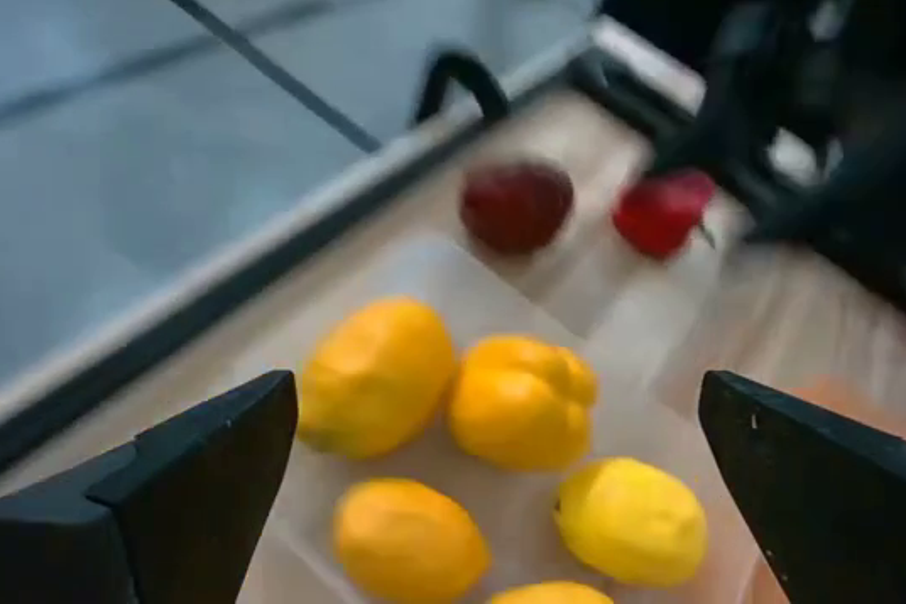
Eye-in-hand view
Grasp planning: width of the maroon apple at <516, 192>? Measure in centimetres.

Roughly 8.2 cm

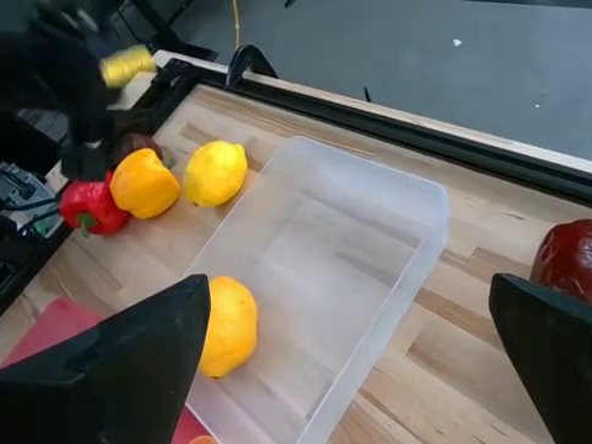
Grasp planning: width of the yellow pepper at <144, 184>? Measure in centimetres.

Roughly 7.6 cm

